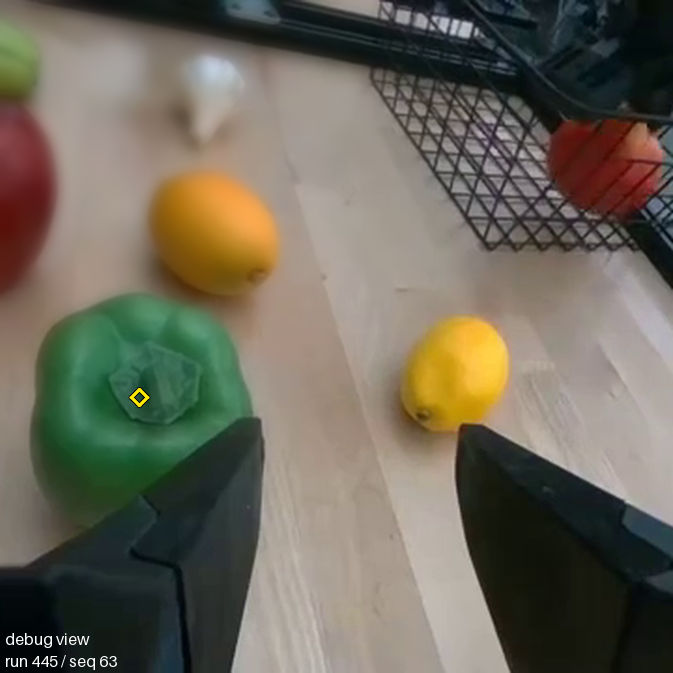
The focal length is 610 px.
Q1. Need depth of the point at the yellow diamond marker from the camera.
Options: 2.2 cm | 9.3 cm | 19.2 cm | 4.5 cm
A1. 19.2 cm

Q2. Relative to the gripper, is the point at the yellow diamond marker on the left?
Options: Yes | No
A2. Yes

